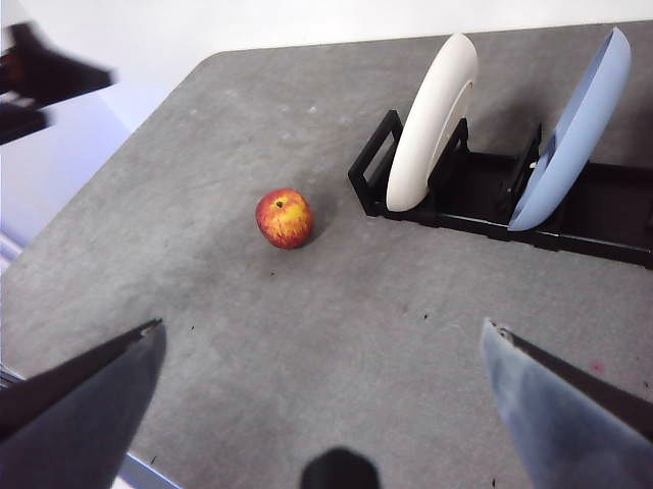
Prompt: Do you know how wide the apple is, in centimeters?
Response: 7.9 cm

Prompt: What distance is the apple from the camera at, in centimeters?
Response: 56.6 cm

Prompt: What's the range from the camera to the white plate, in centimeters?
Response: 42.3 cm

